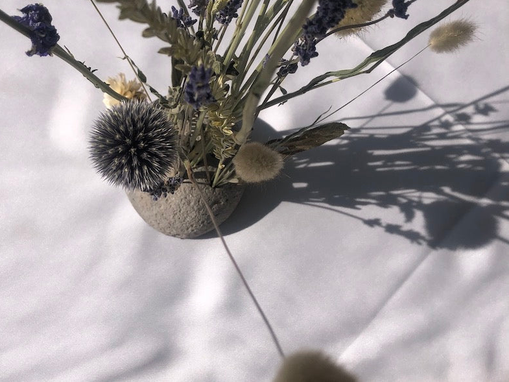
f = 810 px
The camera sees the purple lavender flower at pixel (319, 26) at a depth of 362 mm.
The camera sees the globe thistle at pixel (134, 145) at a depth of 441 mm.
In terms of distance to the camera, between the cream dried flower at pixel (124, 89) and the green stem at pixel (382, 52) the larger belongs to the cream dried flower.
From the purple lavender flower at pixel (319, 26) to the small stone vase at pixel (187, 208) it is 175 mm.
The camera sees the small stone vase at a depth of 490 mm.
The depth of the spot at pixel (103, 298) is 524 mm.
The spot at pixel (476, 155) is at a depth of 585 mm.
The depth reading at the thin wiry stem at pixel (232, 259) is 344 mm.
